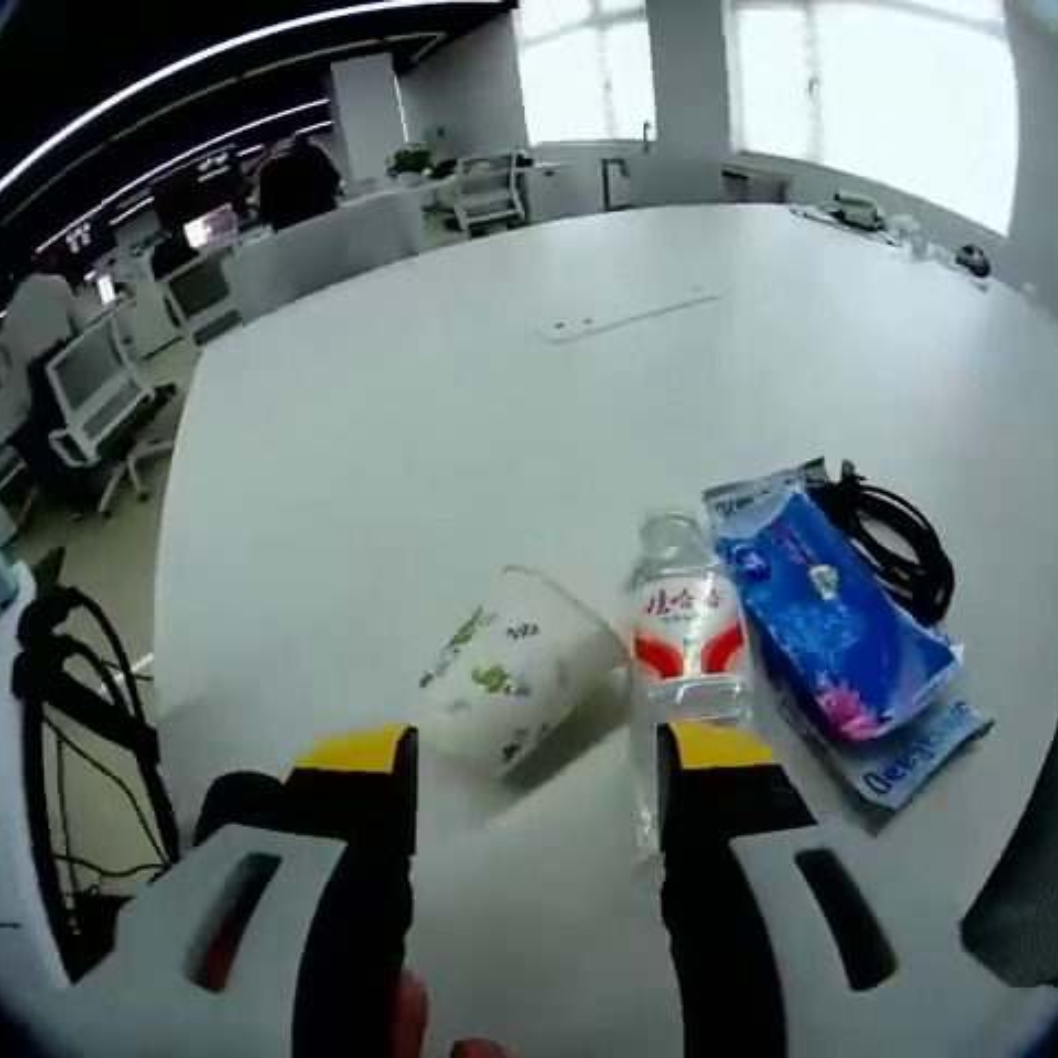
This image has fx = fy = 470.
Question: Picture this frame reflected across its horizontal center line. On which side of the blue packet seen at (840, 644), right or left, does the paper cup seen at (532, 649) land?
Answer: left

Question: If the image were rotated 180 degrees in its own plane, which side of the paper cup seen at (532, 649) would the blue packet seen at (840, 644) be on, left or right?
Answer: left

